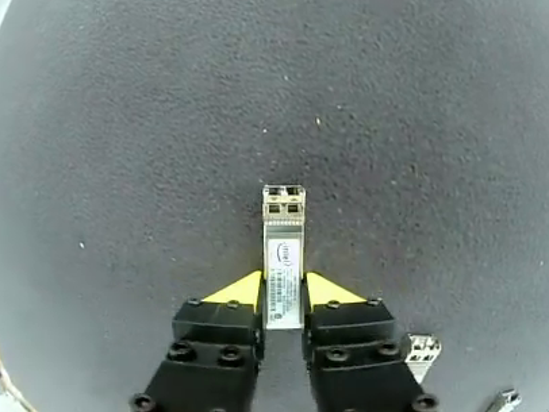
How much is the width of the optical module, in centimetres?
roughly 1.5 cm
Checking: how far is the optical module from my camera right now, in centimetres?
roughly 10.0 cm
